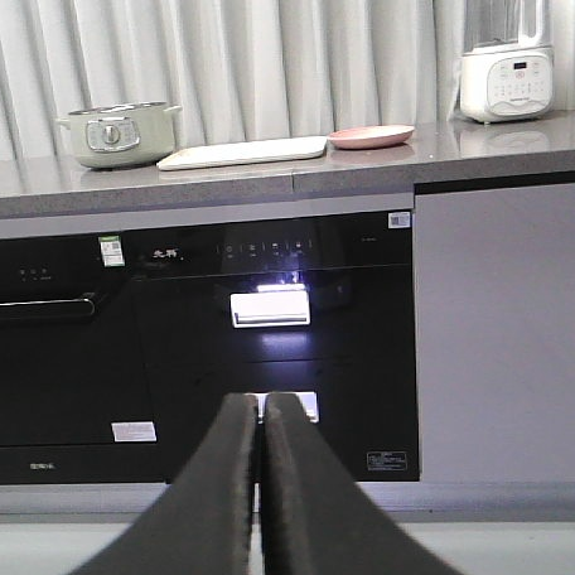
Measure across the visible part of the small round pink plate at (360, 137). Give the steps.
Real span ≈ 17.8 cm
Endpoints: (329, 140), (411, 134)
Span in pixels = √((411 − 329)² + (140 − 134)²) = 82 px
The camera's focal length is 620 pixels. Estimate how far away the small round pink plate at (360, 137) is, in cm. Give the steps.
Depth = focal length × real span / span in pixels = 620 × 17.8 / 82 = 134.6 cm
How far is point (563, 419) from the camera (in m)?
1.311
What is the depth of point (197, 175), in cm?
128.2
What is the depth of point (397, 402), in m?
1.348
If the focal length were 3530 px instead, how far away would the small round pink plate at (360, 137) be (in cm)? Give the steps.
Depth = focal length × real span / span in pixels = 3530 × 17.8 / 82 = 766.3 cm
